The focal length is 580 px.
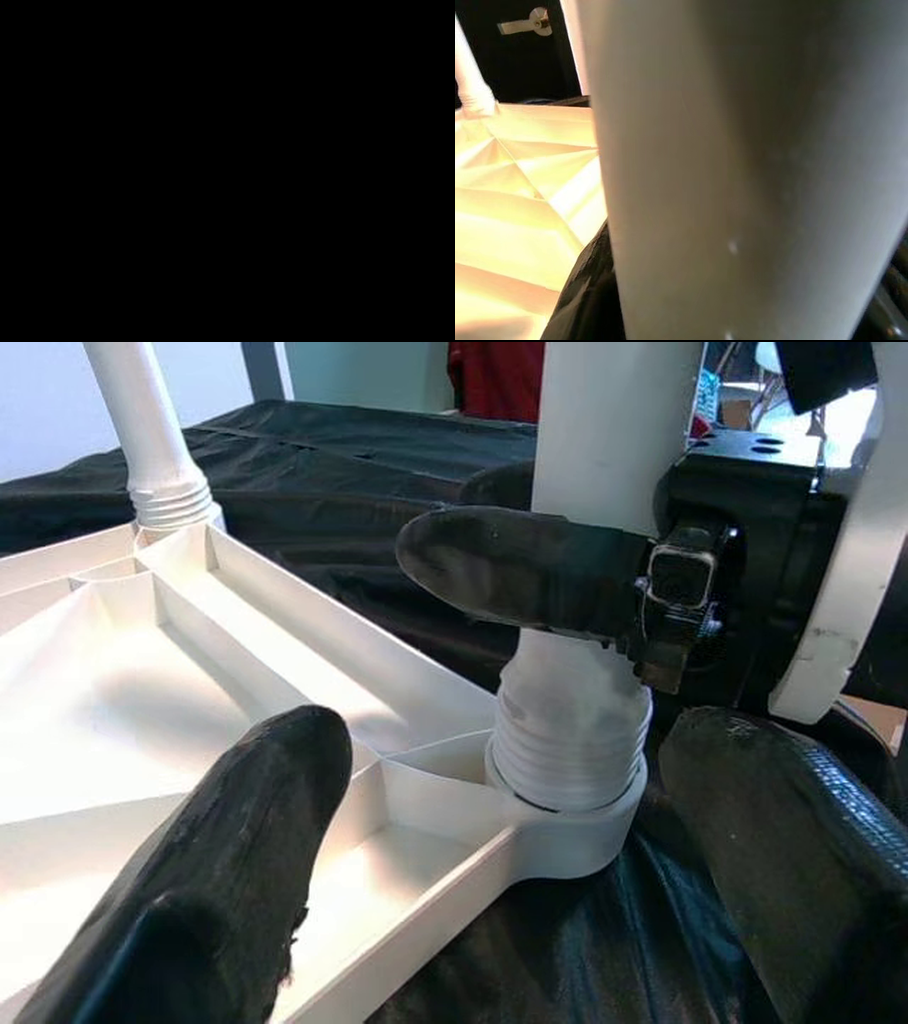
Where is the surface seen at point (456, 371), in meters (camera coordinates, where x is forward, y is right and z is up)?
(1.079, -0.011, 0.584)

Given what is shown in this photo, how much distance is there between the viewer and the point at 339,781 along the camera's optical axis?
96 millimetres

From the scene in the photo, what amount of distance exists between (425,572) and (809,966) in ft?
0.352

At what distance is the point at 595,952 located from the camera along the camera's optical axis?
160 mm

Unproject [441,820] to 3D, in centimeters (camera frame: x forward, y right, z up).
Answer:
(17.6, -0.6, -4.4)

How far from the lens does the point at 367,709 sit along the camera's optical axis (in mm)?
234

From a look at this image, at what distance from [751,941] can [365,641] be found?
0.194 metres

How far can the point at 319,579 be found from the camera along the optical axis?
12.72 inches

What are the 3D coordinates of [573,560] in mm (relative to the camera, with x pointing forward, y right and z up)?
(118, 23, 25)

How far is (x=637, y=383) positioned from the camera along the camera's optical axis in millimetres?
115

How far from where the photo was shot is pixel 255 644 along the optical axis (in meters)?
0.270

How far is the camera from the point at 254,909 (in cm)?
6.3

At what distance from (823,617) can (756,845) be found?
0.049 metres

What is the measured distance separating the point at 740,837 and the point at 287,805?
0.201ft

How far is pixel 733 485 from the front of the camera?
106 millimetres

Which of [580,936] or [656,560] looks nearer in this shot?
[656,560]

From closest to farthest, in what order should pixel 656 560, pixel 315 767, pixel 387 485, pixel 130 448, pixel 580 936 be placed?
pixel 315 767 → pixel 656 560 → pixel 580 936 → pixel 130 448 → pixel 387 485

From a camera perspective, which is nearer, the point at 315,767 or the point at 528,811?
the point at 315,767

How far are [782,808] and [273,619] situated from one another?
0.851 ft

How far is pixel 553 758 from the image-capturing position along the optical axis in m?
0.163

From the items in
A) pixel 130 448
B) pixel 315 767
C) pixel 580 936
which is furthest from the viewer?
pixel 130 448

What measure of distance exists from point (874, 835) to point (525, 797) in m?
0.113

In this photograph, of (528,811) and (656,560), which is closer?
(656,560)
